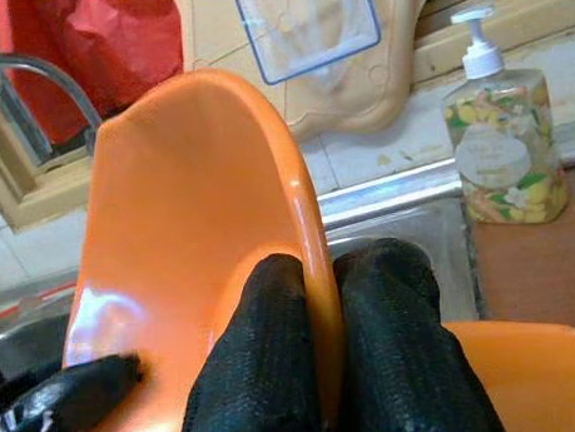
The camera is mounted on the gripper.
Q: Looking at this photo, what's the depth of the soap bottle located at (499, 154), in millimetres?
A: 416 mm
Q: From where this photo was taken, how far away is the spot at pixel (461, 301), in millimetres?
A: 376 mm
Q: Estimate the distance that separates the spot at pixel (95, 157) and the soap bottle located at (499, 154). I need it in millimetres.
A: 329 mm
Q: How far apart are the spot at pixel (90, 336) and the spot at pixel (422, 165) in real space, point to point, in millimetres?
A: 431 mm
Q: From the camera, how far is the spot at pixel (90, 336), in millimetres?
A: 241 mm
